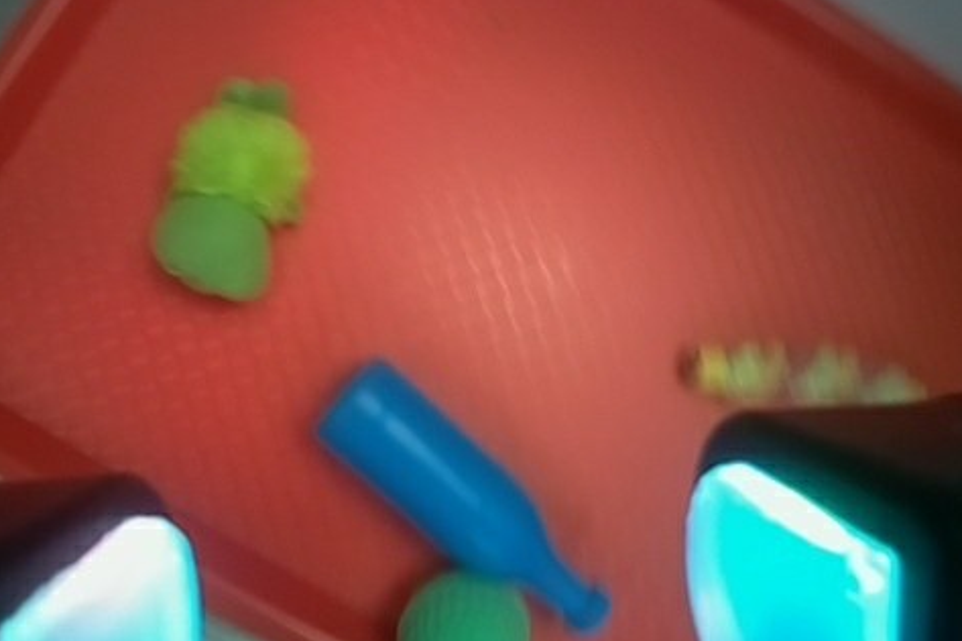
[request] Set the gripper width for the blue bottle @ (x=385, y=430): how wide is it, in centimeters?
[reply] about 3 centimeters
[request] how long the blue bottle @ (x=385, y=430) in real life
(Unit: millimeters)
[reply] about 106 millimeters
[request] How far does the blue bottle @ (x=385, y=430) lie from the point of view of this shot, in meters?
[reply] about 0.20 meters
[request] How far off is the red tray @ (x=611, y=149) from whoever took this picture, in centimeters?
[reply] about 24 centimeters
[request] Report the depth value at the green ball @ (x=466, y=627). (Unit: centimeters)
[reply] about 19 centimeters
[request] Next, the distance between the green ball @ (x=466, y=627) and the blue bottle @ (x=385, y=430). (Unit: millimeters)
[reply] about 61 millimeters
